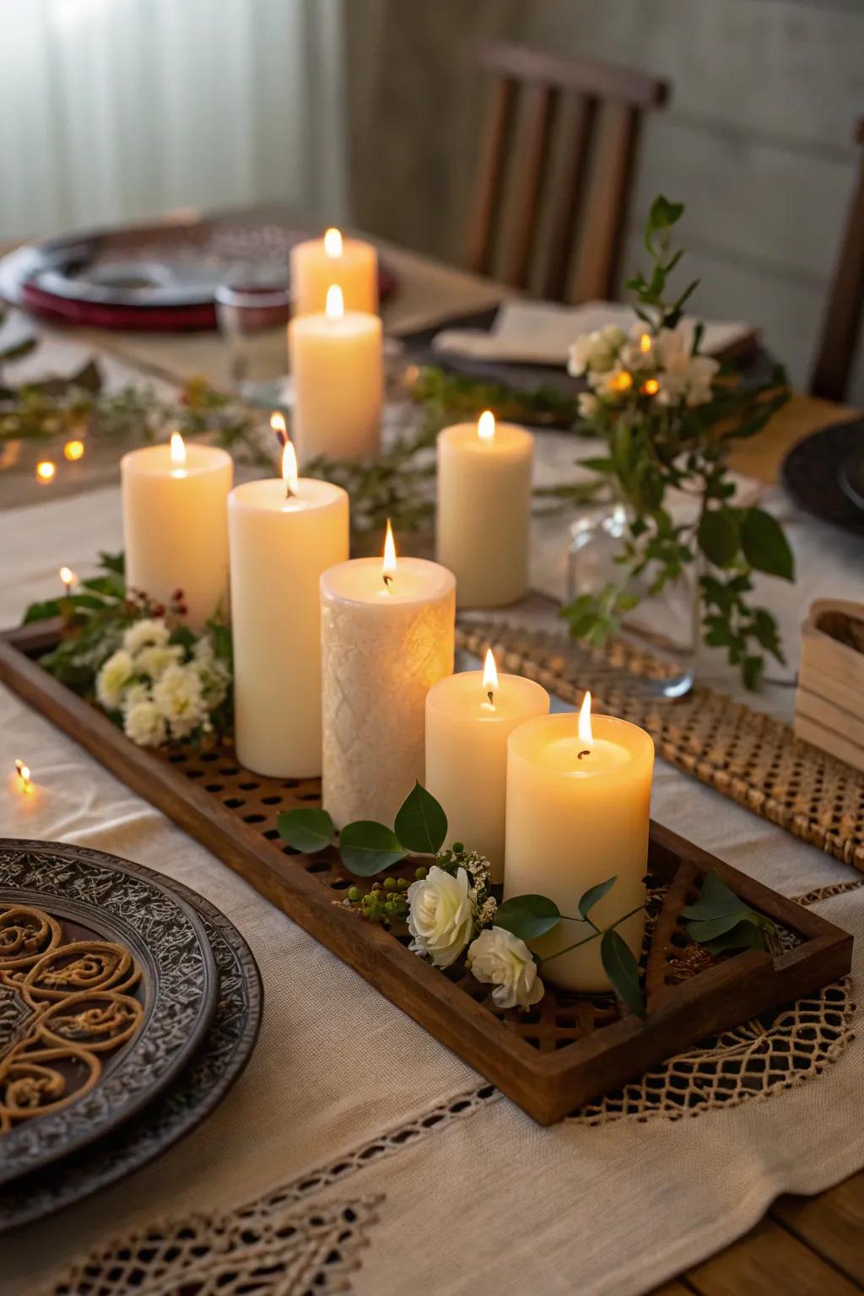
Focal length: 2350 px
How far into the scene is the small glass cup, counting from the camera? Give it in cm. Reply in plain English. From where the picture was taken, the small glass cup is about 182 cm away.
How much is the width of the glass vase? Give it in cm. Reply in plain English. The real-world width of the glass vase is close to 7 cm.
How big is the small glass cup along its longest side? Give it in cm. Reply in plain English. The real-world length of the small glass cup comes to approximately 9 cm.
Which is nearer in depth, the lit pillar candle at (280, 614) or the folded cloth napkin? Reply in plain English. Between the lit pillar candle at (280, 614) and the folded cloth napkin, the one more in the foreground is the lit pillar candle.
